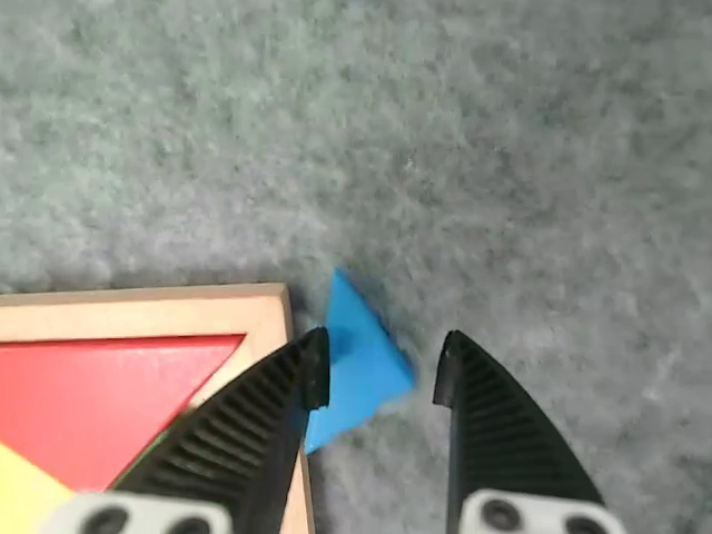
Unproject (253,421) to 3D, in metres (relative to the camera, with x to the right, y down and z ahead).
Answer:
(-0.018, 0.029, 0.092)

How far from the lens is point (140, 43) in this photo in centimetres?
11.8

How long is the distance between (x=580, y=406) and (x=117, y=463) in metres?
0.13

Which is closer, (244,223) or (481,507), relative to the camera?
(481,507)

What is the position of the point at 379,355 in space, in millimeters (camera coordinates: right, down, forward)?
(7, 23, 124)

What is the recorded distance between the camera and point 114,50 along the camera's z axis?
0.391 feet

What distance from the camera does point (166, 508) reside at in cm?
7.2

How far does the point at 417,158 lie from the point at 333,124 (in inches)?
0.86

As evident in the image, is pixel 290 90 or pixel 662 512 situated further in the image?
pixel 662 512

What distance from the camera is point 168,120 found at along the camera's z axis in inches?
4.83

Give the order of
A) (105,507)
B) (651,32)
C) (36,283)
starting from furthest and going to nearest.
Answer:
(36,283), (651,32), (105,507)

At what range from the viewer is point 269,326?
126mm

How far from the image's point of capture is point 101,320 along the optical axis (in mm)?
128

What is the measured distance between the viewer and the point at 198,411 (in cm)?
9.3

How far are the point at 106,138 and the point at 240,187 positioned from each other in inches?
1.37

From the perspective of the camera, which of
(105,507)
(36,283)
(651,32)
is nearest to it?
(105,507)

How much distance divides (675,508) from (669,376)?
0.143ft

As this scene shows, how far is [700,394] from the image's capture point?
133mm

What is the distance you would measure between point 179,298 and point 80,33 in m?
0.07

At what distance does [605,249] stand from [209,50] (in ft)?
0.35

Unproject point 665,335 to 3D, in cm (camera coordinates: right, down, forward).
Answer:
(8.0, 1.9, 12.9)

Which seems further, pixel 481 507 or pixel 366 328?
pixel 366 328

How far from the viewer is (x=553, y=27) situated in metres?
0.11
